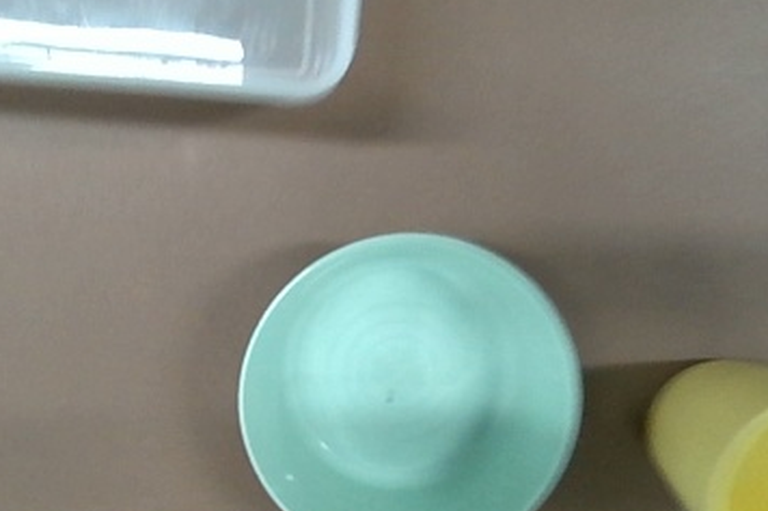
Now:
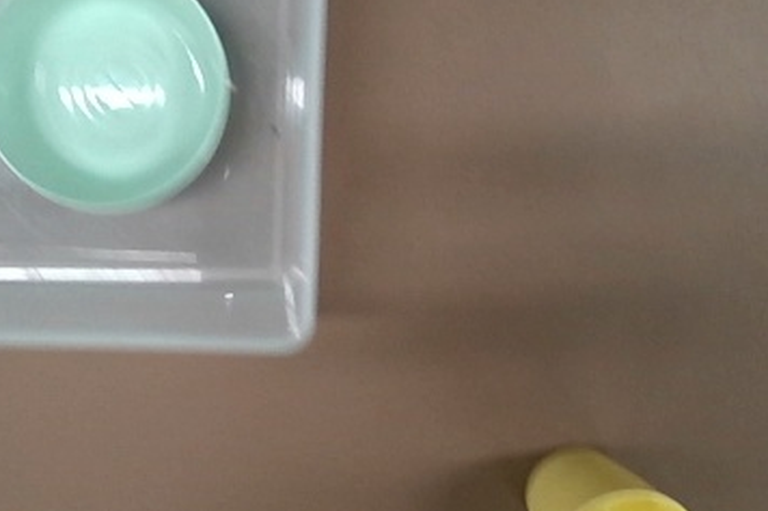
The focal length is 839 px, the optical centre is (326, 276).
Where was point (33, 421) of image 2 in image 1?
out of view
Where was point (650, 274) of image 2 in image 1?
out of view
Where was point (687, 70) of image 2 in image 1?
out of view
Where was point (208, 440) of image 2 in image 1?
[191, 315]
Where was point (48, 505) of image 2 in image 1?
out of view
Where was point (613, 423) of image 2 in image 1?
out of view
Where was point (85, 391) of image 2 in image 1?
[21, 231]
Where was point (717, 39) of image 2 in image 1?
out of view
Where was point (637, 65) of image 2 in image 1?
out of view
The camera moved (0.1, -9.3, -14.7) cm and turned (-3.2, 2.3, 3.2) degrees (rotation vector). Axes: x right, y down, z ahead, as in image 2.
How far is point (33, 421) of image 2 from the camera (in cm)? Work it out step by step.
Same point in image 1: out of view, so can't triangulate
Depth ~ 47.0 cm
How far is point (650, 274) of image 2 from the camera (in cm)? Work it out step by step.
Same point in image 1: out of view, so can't triangulate
Depth ~ 47.1 cm
